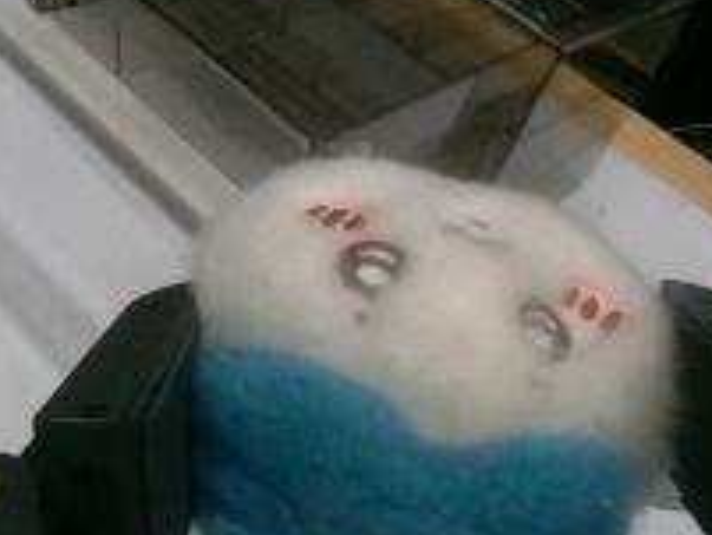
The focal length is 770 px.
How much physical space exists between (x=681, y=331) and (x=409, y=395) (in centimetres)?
3.6

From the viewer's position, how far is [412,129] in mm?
205

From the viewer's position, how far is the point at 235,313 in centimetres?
8.7

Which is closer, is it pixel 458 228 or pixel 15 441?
pixel 458 228

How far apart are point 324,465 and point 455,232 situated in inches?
1.22

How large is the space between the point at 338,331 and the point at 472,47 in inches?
6.84

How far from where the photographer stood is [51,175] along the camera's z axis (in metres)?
0.279

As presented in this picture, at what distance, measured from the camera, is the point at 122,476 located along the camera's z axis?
0.219ft

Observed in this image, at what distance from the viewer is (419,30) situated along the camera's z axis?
9.68 inches

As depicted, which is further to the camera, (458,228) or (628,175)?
(628,175)

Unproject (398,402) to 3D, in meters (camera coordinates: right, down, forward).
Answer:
(0.004, 0.013, 0.075)

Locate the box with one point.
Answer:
(334,15)

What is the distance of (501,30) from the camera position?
232 millimetres

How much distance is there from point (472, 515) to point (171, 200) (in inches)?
9.25

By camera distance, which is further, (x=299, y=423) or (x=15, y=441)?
(x=15, y=441)

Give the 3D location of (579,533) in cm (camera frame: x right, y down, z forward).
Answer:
(2.1, 2.5, 7.1)

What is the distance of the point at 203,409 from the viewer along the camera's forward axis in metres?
0.082

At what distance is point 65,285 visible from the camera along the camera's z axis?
0.245m

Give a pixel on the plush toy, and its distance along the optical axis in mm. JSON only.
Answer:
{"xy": [430, 395], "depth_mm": 75}
